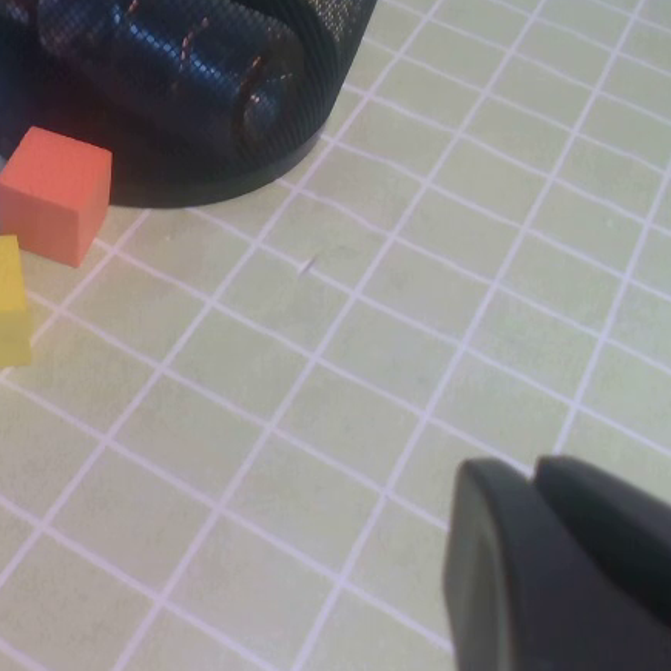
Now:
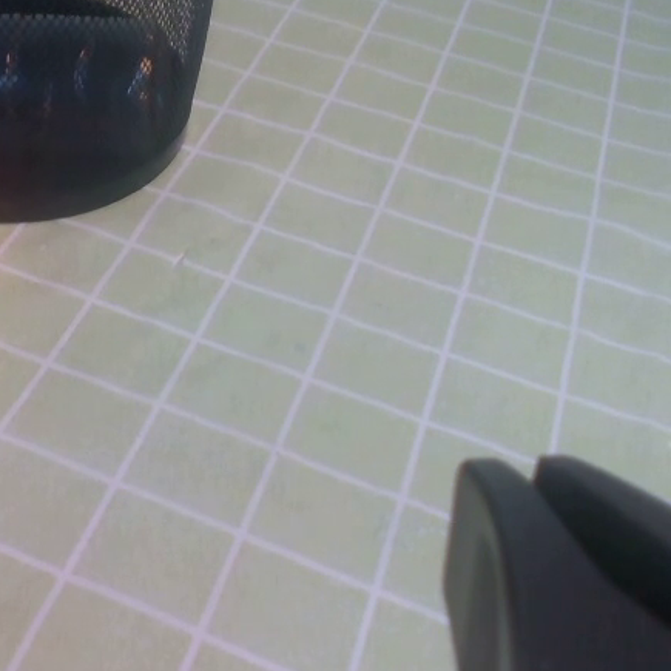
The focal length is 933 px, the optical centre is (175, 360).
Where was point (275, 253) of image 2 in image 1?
[406, 270]
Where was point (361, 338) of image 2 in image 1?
[488, 377]
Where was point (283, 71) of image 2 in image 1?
[437, 56]
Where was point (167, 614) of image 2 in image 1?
[259, 656]
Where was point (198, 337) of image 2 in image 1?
[316, 356]
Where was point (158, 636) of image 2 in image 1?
out of view
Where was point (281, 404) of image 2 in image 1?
[396, 443]
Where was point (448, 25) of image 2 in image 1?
[622, 17]
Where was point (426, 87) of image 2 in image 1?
[590, 89]
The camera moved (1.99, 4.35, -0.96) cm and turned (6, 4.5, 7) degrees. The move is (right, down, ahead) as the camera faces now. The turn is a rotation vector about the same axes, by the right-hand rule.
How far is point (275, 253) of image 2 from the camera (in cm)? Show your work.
In image 1: (406, 270)
Lens distortion: small
With the camera's turn undone = (406, 270) rotated by (-6, -4.5, -7) degrees = (322, 346)
Disparity in y = 346 - 253 = 93 px
Pixels from centre = 346 - 360 = -14 px
Depth = (focal length * move down - pixels from centre * move ahead) / disparity = (933 * 4.35 - (-14) * (-0.96)) / 93 = (4058.55 - 13.44) / 93 = 4045.11 / 93 = 43.5 cm
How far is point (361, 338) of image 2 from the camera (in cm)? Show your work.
In image 1: (488, 377)
Lens distortion: small
With the camera's turn undone = (488, 377) rotated by (-6, -4.5, -7) degrees = (416, 440)
Disparity in y = 440 - 338 = 102 px
Pixels from centre = 440 - 360 = 80 px
Depth = (focal length * move down - pixels from centre * move ahead) / disparity = (933 * 4.35 - 80 * (-0.96)) / 102 = (4058.55 - (-76.8)) / 102 = 4135.35 / 102 = 40.5 cm
